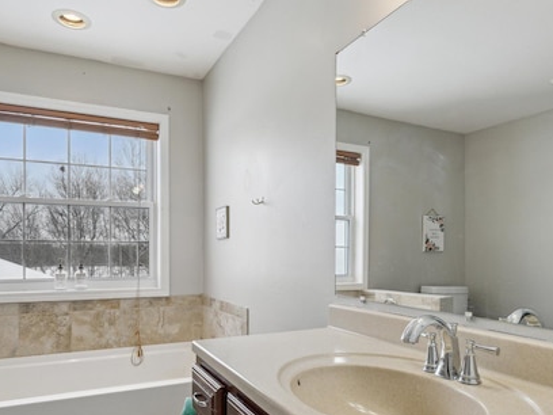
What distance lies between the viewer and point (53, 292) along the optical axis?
2.79m

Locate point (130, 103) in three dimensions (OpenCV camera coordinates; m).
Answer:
(-1.09, -0.77, 3.14)

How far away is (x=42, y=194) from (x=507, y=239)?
9.48 ft

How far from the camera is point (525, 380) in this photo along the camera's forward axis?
3.12 ft

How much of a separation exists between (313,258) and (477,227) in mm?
750

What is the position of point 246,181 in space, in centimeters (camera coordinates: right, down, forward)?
(-18, -15, 250)

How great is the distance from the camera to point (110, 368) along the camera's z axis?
9.21 feet

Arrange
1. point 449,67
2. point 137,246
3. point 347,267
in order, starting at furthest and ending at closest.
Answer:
1. point 137,246
2. point 347,267
3. point 449,67

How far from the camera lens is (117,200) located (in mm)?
3118

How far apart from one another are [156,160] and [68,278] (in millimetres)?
1084

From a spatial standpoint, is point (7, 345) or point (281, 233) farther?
point (7, 345)

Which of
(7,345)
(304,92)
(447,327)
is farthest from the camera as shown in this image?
(7,345)

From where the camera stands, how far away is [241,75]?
2615 millimetres

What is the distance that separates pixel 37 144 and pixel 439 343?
2.91 m

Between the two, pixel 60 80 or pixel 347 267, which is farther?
pixel 60 80

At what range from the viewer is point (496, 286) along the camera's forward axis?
1.13m

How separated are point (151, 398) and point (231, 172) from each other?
4.70ft

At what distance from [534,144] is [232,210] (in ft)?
6.17

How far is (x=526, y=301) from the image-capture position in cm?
105

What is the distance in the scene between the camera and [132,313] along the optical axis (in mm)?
2994

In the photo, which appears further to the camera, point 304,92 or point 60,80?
point 60,80

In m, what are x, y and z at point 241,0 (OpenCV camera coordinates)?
(-0.19, -1.11, 2.33)

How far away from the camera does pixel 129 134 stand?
3.18 metres
